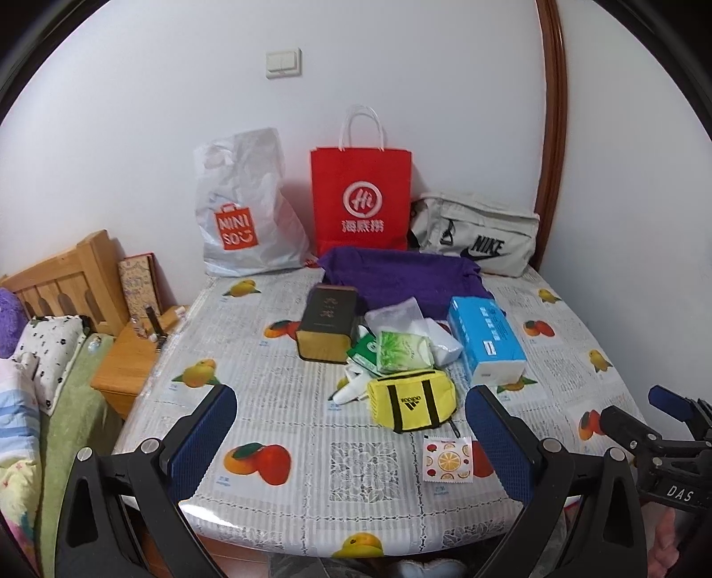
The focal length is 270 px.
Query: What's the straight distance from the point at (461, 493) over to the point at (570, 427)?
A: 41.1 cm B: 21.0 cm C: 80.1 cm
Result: B
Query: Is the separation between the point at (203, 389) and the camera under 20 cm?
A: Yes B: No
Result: B
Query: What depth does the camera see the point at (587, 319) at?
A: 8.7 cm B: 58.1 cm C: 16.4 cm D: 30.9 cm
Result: B
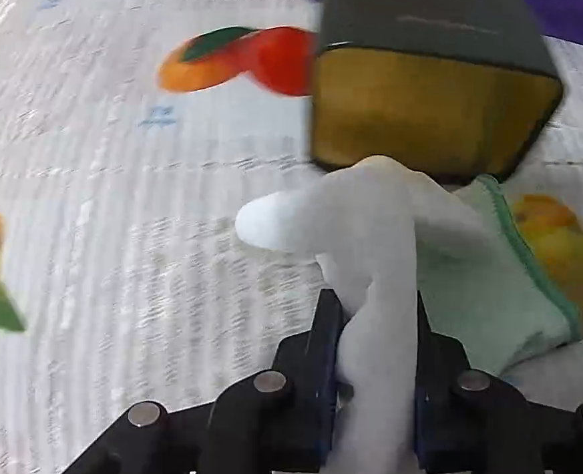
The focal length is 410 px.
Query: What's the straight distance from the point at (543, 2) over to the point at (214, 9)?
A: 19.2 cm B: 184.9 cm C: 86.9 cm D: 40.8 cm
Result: A
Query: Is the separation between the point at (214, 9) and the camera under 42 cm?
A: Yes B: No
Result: A
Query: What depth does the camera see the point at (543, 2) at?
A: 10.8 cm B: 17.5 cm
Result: B
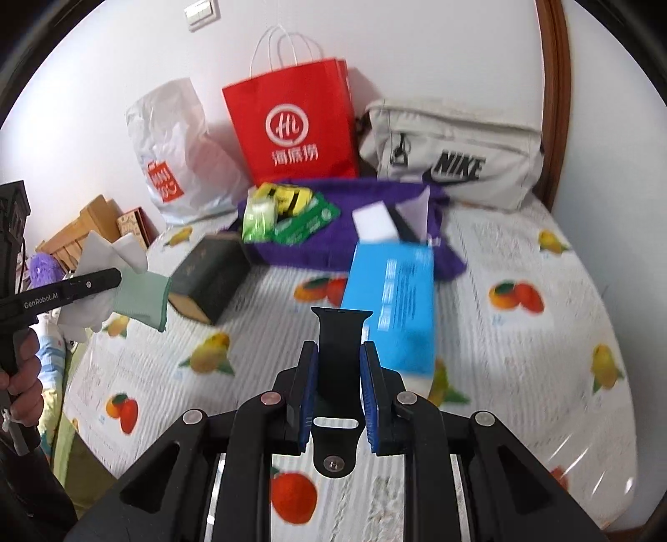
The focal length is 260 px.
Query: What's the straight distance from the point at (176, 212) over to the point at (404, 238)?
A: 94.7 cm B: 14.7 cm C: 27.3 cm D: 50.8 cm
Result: D
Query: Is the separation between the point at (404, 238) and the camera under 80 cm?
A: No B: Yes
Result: B
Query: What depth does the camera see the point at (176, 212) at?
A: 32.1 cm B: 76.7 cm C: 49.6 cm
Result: C
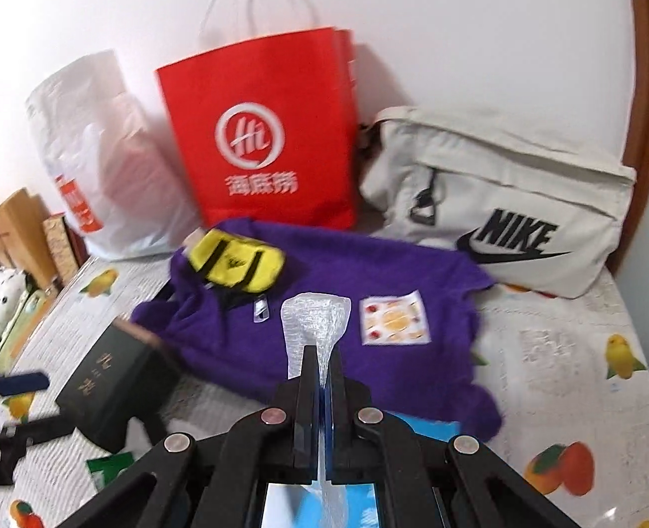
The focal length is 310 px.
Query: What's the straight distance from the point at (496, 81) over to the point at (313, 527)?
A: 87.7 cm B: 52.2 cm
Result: B
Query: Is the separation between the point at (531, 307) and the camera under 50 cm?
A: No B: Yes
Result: B
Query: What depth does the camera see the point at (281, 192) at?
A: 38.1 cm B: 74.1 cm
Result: A
